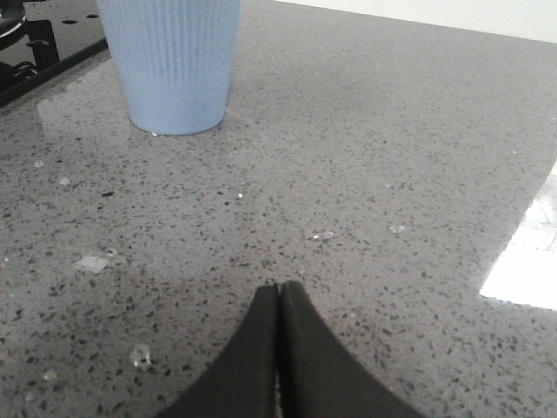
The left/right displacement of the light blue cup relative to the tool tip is 2.0 inches left.
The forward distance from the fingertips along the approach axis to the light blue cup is 4.6 inches.
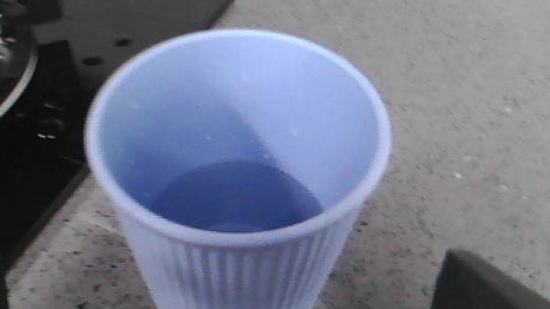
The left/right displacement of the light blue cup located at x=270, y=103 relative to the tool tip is 0.6 inches right.
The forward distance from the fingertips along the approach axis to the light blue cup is 3.8 inches.
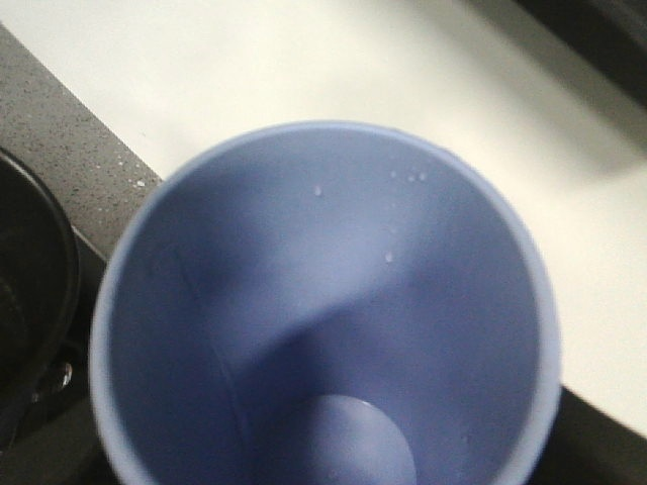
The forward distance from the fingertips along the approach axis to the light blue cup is 0.7 inches.
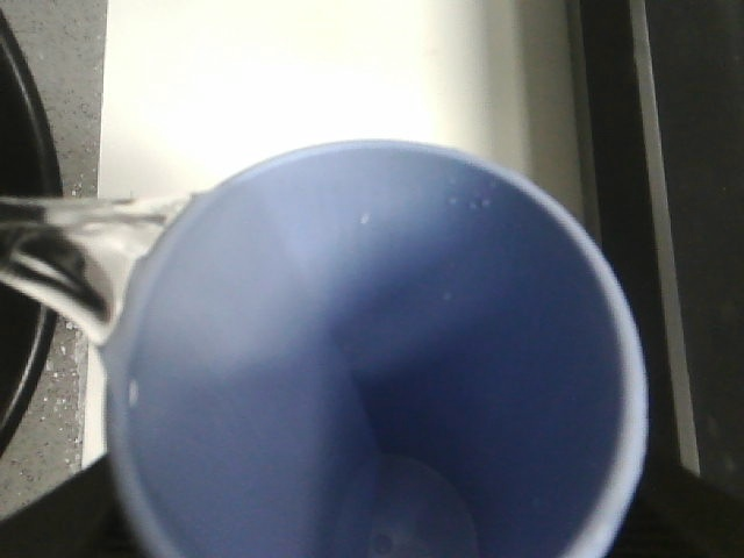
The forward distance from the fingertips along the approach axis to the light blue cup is 0.5 inches.
